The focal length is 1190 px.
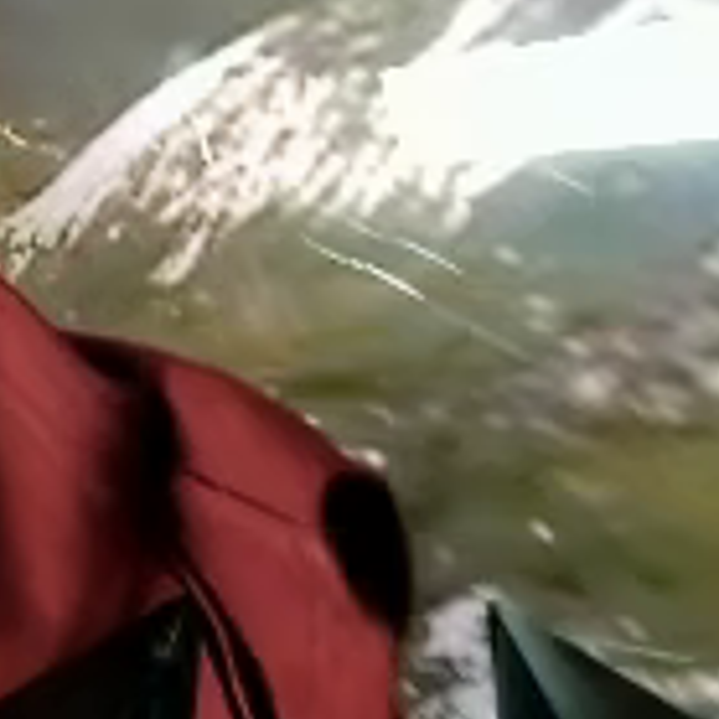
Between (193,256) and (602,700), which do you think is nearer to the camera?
(602,700)

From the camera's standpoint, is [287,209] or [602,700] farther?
[287,209]

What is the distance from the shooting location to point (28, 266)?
22.4cm

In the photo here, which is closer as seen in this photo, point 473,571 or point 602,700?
point 602,700

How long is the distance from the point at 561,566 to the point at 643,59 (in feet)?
0.229

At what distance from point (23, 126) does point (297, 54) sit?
0.223 feet

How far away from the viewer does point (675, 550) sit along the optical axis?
15.2 centimetres

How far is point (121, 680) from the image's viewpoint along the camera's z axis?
0.424 ft

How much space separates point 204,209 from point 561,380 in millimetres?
65

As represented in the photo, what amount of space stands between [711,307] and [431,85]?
43 millimetres

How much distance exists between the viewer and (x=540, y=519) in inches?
6.48

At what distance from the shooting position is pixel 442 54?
14.6 centimetres

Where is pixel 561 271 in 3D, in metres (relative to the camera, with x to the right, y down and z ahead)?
(0.025, -0.011, 0.147)

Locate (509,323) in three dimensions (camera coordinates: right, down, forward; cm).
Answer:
(1.9, -0.5, 15.6)

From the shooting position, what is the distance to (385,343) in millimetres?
172

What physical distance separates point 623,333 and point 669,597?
3.7cm

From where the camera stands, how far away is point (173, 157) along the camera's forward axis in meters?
0.186

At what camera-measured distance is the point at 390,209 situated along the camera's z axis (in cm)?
16.1

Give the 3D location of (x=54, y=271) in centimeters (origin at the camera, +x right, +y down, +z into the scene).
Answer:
(-5.6, -1.6, 21.9)

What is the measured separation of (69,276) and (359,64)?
0.276 feet

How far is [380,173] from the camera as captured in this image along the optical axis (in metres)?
0.160
